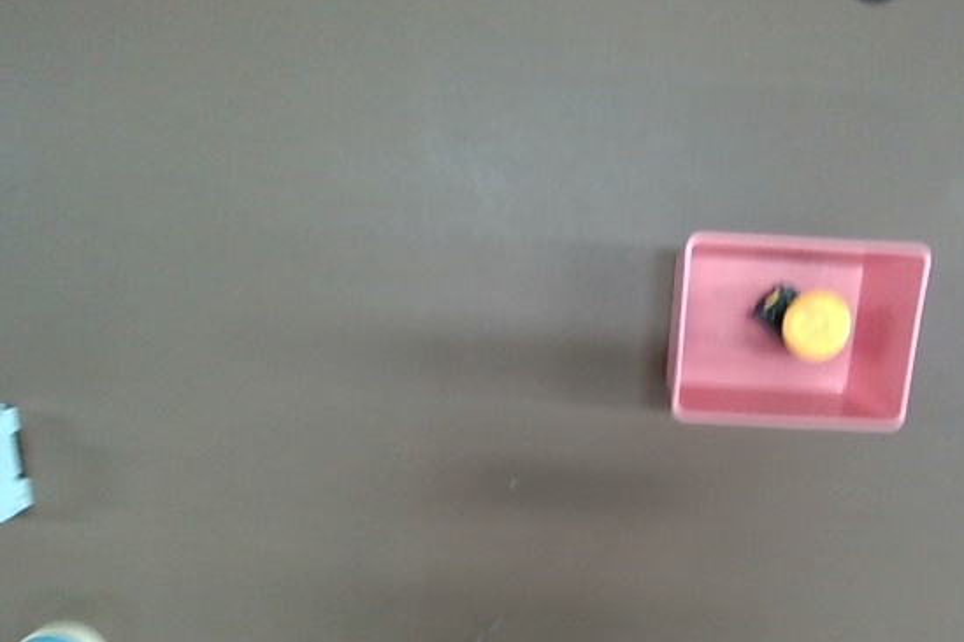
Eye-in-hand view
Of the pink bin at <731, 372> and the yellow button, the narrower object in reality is the yellow button.
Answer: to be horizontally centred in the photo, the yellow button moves left.
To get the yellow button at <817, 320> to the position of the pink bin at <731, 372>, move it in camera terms 3cm left, 2cm down and 9cm forward.
